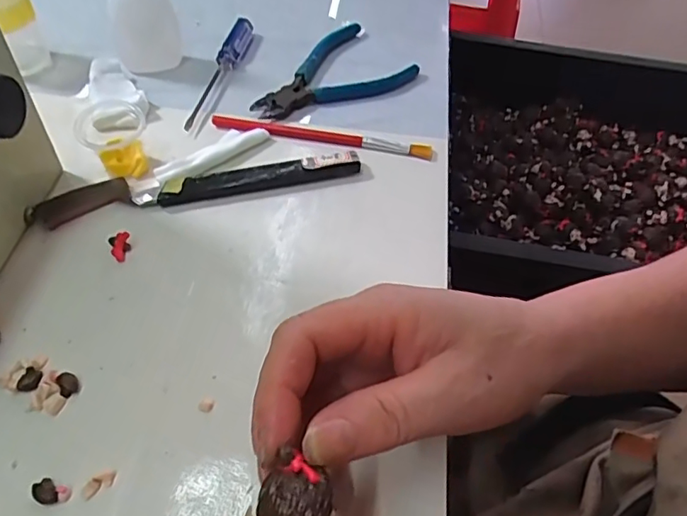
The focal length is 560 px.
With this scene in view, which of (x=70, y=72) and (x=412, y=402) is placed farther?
(x=70, y=72)

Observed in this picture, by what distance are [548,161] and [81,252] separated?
1.969 ft

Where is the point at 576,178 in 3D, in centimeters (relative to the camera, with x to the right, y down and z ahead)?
(27.9, -9.5, 67.4)

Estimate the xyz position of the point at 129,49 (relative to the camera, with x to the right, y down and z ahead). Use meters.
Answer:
(-0.152, -0.148, 0.399)

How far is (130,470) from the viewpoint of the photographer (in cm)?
23.8

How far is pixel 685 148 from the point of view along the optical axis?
32.07 inches

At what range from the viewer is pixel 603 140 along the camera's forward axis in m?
0.769

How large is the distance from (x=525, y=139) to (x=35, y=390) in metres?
0.661

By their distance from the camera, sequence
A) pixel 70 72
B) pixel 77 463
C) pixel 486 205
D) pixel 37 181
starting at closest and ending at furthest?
pixel 77 463
pixel 37 181
pixel 70 72
pixel 486 205

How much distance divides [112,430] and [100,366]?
3.4 centimetres

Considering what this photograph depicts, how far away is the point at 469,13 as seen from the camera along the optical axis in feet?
4.945

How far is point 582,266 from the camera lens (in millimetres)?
550

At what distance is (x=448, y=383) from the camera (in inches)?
7.81

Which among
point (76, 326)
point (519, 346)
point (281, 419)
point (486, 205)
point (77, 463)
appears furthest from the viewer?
point (486, 205)

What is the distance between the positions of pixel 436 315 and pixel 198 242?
0.519 feet

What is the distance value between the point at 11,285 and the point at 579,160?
0.665 m

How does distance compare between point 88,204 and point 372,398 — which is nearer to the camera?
point 372,398

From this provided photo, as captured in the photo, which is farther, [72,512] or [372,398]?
[72,512]

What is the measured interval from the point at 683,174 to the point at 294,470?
2.554 ft

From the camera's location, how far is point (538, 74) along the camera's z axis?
83.4 cm

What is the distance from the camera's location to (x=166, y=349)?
0.276m

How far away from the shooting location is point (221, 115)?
37.4cm

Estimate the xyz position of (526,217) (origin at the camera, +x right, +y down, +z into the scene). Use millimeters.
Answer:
(219, -48, 673)
